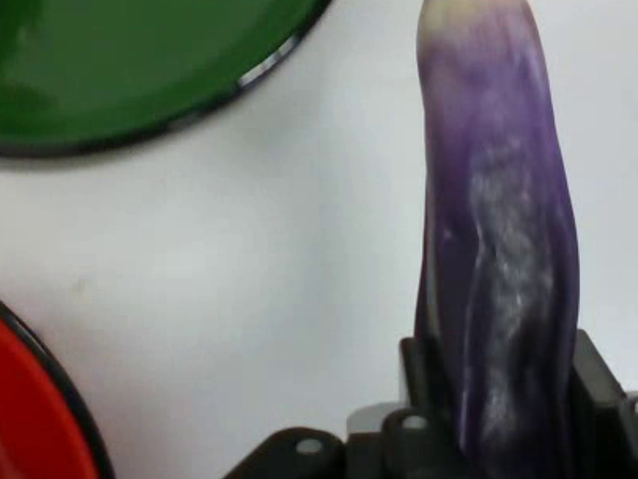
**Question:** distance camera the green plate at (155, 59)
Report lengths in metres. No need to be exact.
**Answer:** ~0.34 metres

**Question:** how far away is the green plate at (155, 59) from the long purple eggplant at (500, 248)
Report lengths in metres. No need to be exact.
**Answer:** ~0.20 metres

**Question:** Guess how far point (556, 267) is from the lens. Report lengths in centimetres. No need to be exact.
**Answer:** ~17 centimetres

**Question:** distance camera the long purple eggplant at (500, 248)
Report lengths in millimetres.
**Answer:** ~168 millimetres

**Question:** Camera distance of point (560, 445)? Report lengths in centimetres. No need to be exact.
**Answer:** ~17 centimetres

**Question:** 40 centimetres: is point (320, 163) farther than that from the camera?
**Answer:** No

